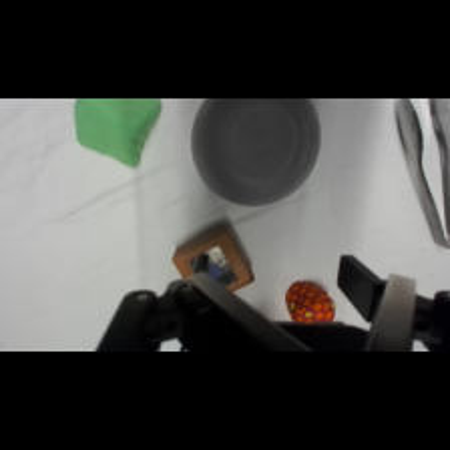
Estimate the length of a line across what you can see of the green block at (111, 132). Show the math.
Physical span ≈ 9.0 cm
Edge pixels: (77, 132), (149, 132)
Apparent span = 149 − 77 = 72 px
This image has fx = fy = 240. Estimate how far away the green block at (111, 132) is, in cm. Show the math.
Depth = focal length × physical span / apparent span = 240 × 9.0 / 72 = 30.0 cm
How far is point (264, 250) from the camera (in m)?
0.381
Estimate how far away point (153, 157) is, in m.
0.343
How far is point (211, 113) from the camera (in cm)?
28.2
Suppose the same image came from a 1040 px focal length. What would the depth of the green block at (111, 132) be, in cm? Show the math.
Depth = focal length × physical span / apparent span = 1040 × 9.0 / 72 = 130.0 cm
